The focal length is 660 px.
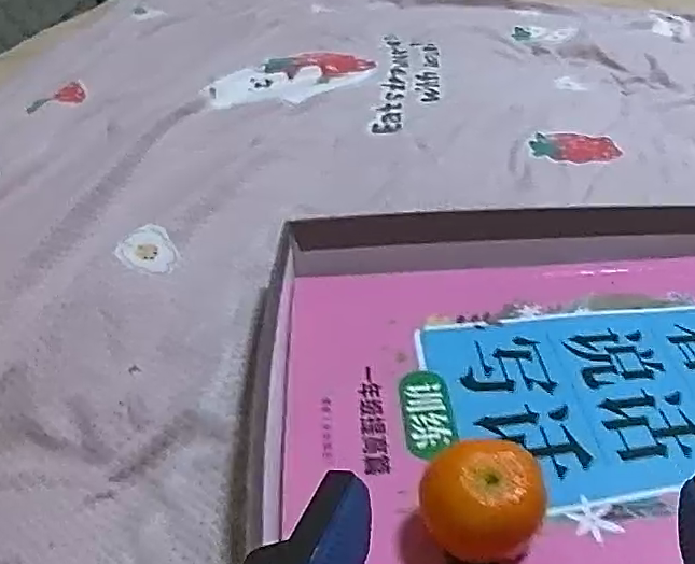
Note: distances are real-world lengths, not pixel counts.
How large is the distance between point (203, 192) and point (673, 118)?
0.407m

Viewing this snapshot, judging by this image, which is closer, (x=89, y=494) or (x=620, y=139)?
(x=89, y=494)

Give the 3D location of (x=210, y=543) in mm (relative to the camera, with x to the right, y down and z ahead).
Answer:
(-50, 86, 212)

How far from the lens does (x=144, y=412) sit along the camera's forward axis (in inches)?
10.53

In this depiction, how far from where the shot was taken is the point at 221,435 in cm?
25.5

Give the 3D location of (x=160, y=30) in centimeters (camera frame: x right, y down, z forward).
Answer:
(-23.8, -29.4, 73.8)

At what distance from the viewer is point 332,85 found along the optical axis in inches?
22.46

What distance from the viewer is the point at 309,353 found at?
29.1 cm

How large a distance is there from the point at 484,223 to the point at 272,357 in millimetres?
142

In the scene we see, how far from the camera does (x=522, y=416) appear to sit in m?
0.247

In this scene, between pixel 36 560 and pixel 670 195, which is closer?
pixel 36 560

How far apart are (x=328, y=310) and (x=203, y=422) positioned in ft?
0.284

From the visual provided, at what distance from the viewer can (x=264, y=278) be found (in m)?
0.342

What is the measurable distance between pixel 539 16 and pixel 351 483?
806 mm

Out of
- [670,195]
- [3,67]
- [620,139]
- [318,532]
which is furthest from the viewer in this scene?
[3,67]

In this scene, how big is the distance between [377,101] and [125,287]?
0.971 ft

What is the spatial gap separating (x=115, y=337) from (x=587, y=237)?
0.813 feet

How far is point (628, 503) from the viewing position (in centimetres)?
20.2

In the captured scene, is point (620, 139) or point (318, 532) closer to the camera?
point (318, 532)

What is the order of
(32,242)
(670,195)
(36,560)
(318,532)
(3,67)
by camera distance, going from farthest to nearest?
(3,67) → (670,195) → (32,242) → (36,560) → (318,532)

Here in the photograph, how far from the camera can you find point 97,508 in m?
0.230

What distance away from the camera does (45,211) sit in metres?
0.395

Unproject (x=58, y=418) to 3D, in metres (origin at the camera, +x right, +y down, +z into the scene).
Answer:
(-0.127, 0.055, 0.264)
